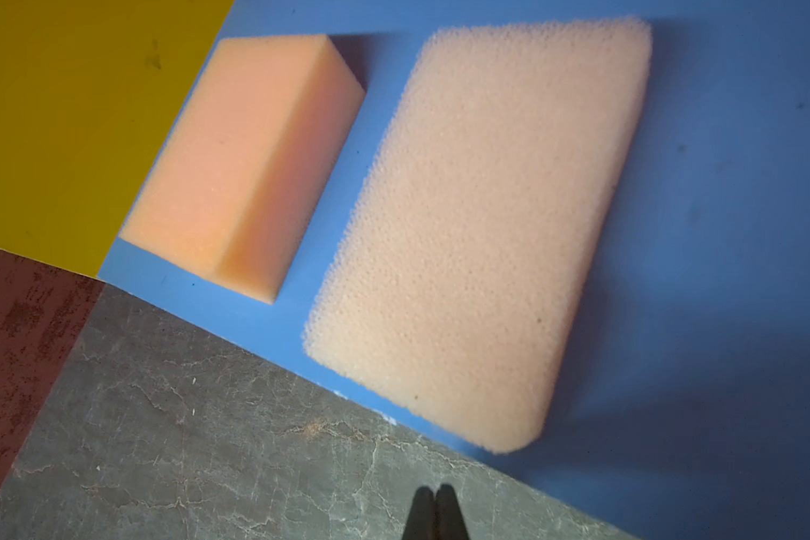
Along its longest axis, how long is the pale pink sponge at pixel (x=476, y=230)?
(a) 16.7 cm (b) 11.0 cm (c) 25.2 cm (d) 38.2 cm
b
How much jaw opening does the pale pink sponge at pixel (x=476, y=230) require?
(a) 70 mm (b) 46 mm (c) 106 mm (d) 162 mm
a
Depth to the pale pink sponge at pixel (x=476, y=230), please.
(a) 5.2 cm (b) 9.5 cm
b
